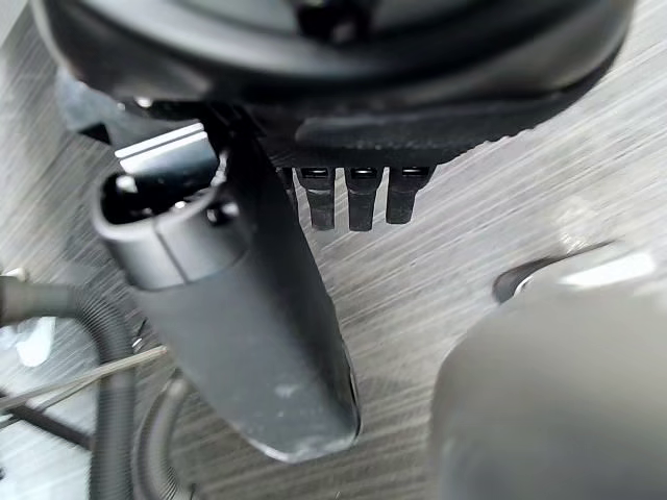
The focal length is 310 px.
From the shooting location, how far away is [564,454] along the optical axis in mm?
119

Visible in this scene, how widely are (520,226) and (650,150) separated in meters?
0.214

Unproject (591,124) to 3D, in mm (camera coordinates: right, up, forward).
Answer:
(415, 209, 504)

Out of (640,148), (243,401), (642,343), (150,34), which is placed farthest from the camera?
(640,148)

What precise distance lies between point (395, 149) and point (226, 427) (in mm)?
885

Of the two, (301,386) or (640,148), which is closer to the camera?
(301,386)

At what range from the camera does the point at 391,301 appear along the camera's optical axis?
63.3cm

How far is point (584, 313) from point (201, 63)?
217mm

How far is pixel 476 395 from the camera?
16.0 cm

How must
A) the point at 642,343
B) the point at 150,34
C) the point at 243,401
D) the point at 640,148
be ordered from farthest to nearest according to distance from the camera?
the point at 640,148 > the point at 642,343 > the point at 243,401 > the point at 150,34

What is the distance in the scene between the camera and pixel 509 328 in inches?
7.27

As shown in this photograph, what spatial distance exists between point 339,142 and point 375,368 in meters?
0.639

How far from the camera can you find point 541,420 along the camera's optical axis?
0.133 metres

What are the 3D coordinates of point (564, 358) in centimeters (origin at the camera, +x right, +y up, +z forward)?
(11.0, -5.1, 15.1)

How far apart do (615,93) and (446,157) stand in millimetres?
618

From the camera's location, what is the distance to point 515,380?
0.153 metres

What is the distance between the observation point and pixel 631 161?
1.588ft

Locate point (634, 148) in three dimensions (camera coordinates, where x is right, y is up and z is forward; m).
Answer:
(0.468, 0.164, 0.482)

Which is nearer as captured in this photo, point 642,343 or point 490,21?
point 490,21

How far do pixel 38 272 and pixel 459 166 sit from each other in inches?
55.57

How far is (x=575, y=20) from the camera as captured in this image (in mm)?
44

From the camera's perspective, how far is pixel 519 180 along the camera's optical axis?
544 millimetres

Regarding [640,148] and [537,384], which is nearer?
[537,384]
